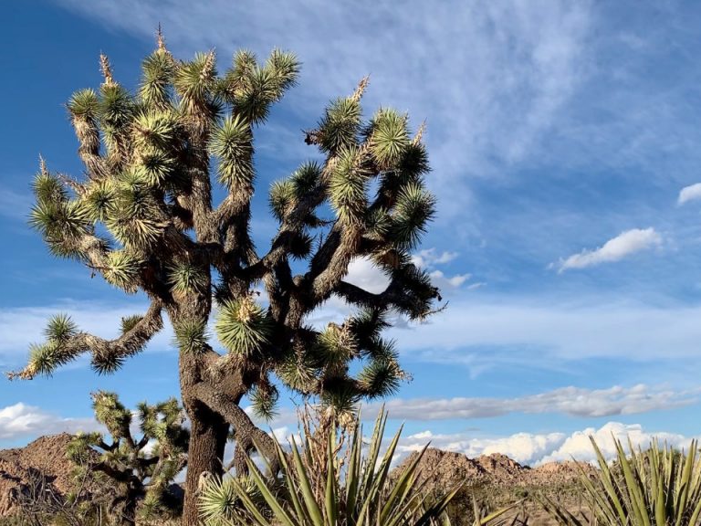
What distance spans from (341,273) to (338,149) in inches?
96.5

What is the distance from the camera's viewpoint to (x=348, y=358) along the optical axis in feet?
40.9

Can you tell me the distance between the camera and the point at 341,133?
44.0ft

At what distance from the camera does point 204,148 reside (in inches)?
506

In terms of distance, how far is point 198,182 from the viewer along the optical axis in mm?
12688

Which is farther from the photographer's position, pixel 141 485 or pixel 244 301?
pixel 141 485

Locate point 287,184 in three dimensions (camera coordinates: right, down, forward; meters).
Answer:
(-1.29, -1.63, 15.19)

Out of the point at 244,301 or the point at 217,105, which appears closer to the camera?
the point at 244,301

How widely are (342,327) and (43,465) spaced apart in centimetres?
5864

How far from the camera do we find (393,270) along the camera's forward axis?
13908 millimetres

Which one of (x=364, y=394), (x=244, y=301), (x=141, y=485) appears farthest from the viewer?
(x=141, y=485)

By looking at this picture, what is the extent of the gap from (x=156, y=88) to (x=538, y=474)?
43982 mm

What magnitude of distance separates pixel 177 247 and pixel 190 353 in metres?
1.89

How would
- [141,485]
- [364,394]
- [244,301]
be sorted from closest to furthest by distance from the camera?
[244,301] → [364,394] → [141,485]

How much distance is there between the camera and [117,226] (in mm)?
10960

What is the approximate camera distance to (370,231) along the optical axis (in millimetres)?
12251

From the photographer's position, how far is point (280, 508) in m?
3.92

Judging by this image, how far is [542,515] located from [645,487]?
55.2 ft

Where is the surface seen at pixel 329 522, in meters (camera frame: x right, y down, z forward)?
(-0.11, 1.34, 3.79)

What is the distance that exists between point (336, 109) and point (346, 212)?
2.94m

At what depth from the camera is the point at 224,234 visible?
12.7m

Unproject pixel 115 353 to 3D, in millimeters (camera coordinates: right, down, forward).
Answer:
(-4063, 1569, 12685)

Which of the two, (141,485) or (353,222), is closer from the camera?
(353,222)
